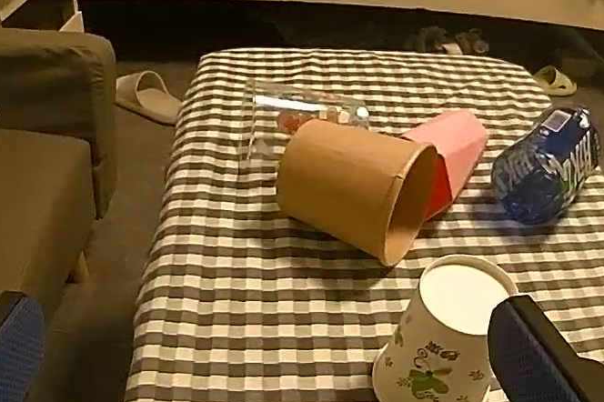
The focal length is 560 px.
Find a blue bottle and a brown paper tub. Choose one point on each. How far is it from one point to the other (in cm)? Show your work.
Blue bottle: pixel (540, 173), depth ≈ 37.8 cm
Brown paper tub: pixel (364, 185), depth ≈ 34.0 cm
Gap across the image ≈ 14.3 cm
Depth gap = 37.8 - 34.0 = 3.8 cm
Distance = √(gap across the image² + depth gap²) = √(14.3² + 3.8²) = 14.8 cm
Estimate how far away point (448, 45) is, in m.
1.629
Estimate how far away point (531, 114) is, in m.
0.547
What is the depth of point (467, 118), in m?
0.441
